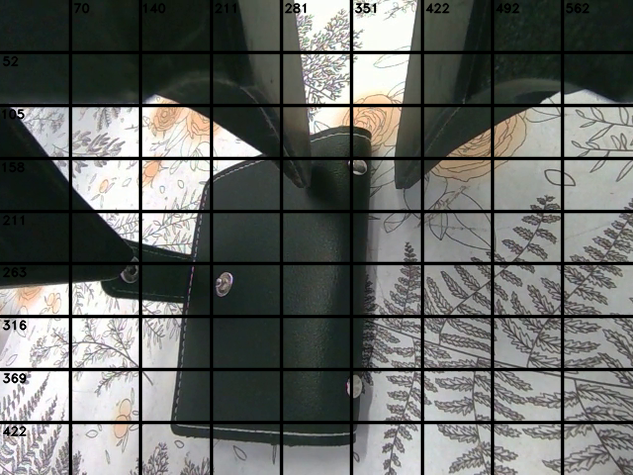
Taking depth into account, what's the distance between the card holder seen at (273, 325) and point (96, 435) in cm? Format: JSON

{"result_cm": 12.6}

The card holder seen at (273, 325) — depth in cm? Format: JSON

{"result_cm": 14.1}

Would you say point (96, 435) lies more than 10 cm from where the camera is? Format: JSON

{"result": true}

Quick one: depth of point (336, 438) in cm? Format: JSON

{"result_cm": 12.2}

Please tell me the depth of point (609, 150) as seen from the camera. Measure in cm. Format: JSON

{"result_cm": 11.2}

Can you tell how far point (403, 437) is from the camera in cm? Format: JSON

{"result_cm": 12.2}

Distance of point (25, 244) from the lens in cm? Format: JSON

{"result_cm": 12.1}

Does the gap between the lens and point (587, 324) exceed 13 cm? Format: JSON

{"result": false}

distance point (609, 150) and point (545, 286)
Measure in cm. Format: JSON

{"result_cm": 4.3}

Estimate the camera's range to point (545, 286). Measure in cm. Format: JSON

{"result_cm": 11.2}

